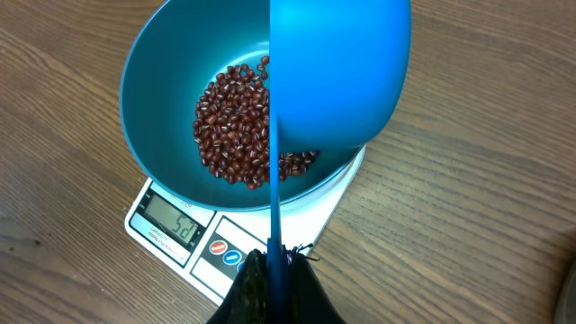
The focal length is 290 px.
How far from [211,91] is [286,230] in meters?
0.130

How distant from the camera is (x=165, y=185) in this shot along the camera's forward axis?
0.540ft

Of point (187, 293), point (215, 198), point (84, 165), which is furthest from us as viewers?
point (84, 165)

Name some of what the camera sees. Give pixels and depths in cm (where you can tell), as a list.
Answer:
- small blue scoop (337, 73)
- beans (232, 126): 22.8 cm

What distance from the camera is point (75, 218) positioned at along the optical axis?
0.282 metres

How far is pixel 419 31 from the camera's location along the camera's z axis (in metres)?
0.280

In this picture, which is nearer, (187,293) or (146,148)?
(146,148)

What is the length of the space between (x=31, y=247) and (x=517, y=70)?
0.481 meters

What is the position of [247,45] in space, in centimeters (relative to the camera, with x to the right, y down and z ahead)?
(-3.2, -9.6, 24.3)

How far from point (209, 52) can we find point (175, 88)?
0.133 feet

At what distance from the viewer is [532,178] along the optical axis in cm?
23.2

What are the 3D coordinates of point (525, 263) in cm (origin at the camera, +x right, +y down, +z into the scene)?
(18.0, 7.7, 21.8)

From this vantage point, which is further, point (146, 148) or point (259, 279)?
point (146, 148)

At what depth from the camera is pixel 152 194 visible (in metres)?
0.256

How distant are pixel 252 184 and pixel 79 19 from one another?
12.73 inches

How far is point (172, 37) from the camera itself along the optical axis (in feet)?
0.696

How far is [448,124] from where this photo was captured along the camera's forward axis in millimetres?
253

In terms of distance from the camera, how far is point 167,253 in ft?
0.802
